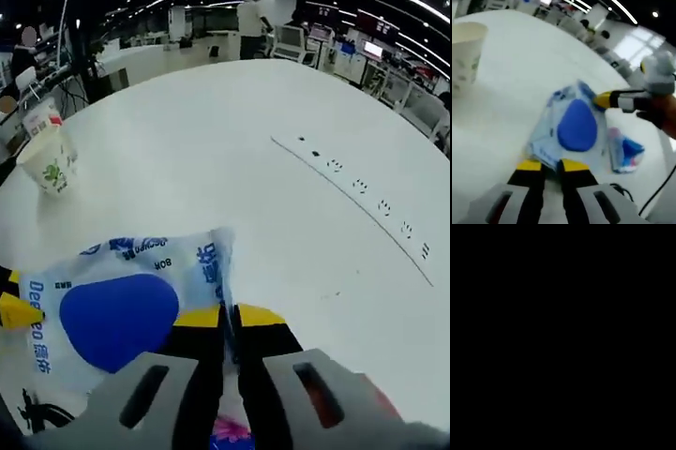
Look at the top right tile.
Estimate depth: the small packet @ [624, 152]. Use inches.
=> About 8.2 in.
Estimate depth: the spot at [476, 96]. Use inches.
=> About 4.2 in.
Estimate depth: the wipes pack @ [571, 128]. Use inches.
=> About 6.4 in.
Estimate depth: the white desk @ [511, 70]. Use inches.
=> About 6.6 in.
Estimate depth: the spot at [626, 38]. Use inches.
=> About 118.0 in.
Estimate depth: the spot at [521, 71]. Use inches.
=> About 7.1 in.
